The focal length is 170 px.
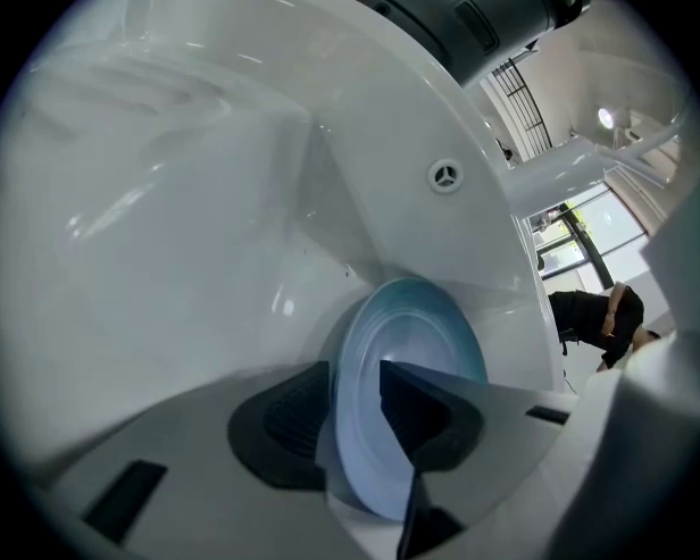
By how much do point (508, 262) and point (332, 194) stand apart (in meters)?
0.211

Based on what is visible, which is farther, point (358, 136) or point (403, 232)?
point (403, 232)

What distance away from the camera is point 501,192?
0.348 feet

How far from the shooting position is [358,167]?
0.106 metres

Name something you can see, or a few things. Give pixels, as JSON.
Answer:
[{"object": "plate", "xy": [424, 339]}]

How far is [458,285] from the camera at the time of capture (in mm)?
186

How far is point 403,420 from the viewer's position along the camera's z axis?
2.82 inches

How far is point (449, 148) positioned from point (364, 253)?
4.40 inches

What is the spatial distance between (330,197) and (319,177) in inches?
0.66

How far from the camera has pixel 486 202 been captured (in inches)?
4.50

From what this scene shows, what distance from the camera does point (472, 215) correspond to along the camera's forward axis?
125 mm

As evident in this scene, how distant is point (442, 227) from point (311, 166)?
0.118 meters

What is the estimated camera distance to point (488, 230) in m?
0.133

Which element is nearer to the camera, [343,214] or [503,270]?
[343,214]

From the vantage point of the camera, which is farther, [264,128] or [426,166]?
[426,166]

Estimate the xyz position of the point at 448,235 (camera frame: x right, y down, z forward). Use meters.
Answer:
(0.091, -0.041, 0.143)

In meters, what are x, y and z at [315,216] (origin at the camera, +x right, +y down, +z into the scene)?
(-0.027, -0.050, 0.129)

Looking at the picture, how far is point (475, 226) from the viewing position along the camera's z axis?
0.132 metres
